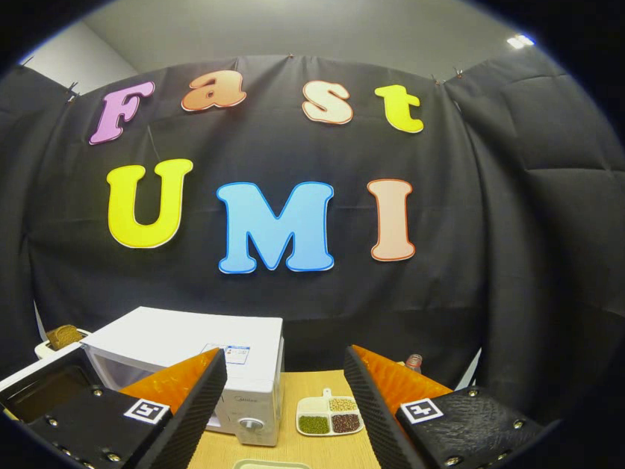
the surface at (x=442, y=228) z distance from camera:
77.1 centimeters
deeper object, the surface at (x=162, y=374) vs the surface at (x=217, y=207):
the surface at (x=217, y=207)
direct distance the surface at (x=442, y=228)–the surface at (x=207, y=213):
80.2 centimeters
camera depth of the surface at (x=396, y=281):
76.1 centimeters
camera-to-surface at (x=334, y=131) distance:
74.8 centimeters
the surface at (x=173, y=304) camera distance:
68.6 centimeters
